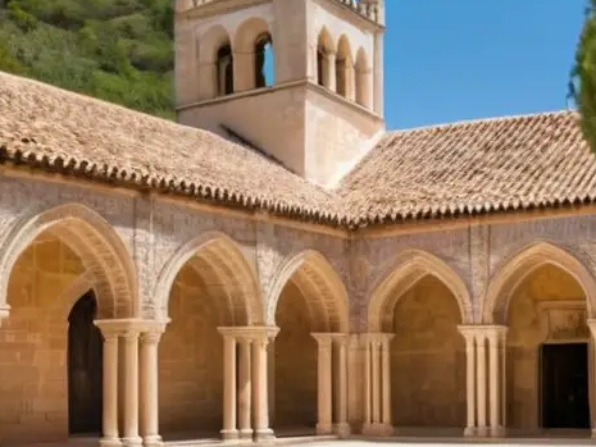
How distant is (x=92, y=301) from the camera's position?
71.0ft

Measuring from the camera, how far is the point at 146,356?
61.0ft

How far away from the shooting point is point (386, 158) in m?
26.9

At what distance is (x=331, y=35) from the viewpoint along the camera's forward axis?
27.2 metres

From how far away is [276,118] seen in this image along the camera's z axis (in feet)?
86.1

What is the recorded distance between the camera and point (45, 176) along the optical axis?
1670 cm

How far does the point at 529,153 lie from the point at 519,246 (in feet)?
9.17

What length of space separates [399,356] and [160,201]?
26.4ft

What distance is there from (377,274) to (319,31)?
6.09 metres

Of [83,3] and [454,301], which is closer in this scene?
[454,301]

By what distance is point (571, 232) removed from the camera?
21553 mm

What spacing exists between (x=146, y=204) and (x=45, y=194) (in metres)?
2.06

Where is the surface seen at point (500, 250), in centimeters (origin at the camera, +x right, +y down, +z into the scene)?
(348, 46, 2215)

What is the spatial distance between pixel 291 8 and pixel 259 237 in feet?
23.1

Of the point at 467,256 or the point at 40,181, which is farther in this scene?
the point at 467,256

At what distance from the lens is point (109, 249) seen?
18.0m

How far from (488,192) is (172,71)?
34.8 m

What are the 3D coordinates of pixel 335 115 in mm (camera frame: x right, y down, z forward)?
(777, -2249, 27001)

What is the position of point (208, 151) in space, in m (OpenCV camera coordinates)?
(-1.58, -1.27, 22.83)

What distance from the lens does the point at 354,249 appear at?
23.6 meters

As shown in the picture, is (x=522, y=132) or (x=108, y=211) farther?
(x=522, y=132)

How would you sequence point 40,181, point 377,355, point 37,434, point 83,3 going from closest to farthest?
point 40,181
point 37,434
point 377,355
point 83,3

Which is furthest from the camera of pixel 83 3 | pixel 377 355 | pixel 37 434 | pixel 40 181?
pixel 83 3
